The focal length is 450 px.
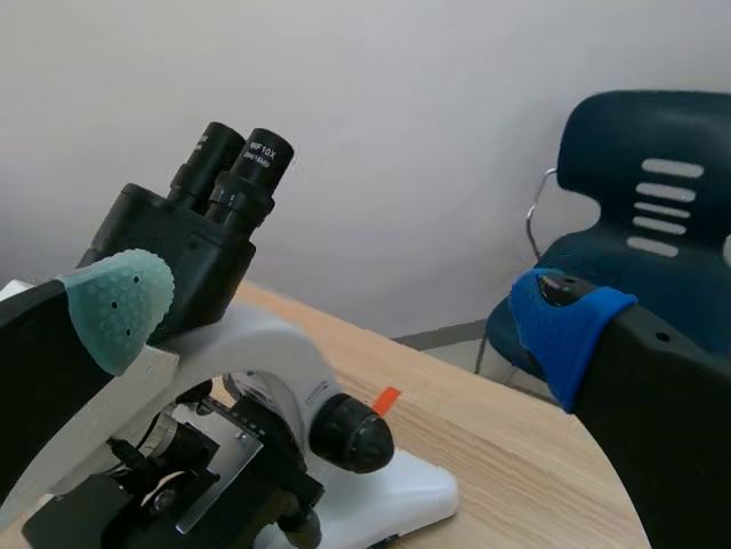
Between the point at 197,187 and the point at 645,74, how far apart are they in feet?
4.048

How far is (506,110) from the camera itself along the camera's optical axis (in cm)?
113.0

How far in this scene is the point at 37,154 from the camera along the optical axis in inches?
42.42

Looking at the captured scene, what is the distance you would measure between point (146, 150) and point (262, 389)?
974 millimetres

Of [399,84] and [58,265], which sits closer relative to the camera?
[399,84]

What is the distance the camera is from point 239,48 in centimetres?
98.7

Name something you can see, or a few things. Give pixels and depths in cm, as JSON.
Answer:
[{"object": "eyepiece", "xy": [257, 160], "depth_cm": 25.8}]

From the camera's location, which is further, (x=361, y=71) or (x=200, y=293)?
(x=361, y=71)

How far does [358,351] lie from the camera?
0.625 meters

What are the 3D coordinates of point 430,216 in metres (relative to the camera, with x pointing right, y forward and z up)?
(0.165, 1.290, 0.160)

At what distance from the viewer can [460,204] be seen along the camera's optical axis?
1277 mm

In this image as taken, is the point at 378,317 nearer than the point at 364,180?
No

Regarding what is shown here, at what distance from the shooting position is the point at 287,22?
971 millimetres

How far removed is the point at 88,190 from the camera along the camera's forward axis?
114.6cm

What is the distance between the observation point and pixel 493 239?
1.363 meters

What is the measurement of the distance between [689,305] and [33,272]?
1.718 meters

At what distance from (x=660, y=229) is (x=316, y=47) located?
938mm

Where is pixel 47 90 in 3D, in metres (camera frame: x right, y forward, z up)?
(-0.732, 0.992, 0.408)
